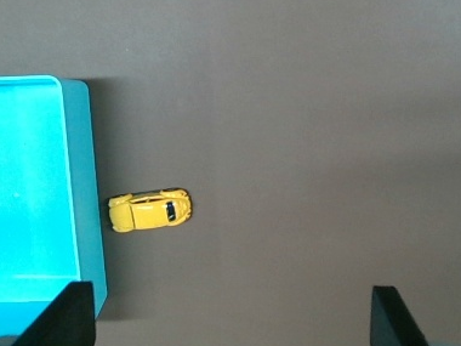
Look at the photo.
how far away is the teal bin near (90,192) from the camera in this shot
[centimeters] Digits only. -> 59.3
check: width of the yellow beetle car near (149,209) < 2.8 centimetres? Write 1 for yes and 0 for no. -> 0
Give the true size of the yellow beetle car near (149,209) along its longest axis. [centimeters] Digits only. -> 11.0
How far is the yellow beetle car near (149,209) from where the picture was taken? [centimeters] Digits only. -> 60.0
